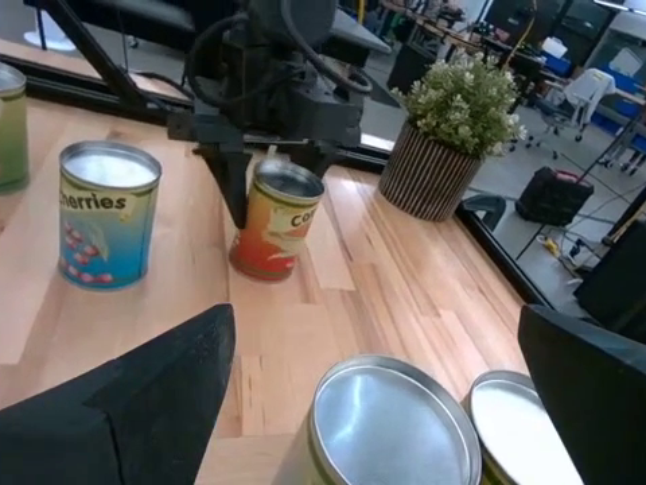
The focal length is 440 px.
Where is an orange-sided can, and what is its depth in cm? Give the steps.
Position in the image: (267, 222)
Opposite edges: (250, 276), (294, 165)
Apparent size = sqrt((294 - 250)^2 + (276 - 165)^2) = 119 px
Actual size: about 11.5 cm
Distance = focal length * actual size / apparent size = 440 * 11.5 / 119 = 42.5 cm
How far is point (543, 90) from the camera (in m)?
4.649
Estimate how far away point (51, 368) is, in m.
0.281
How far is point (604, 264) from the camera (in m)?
2.381
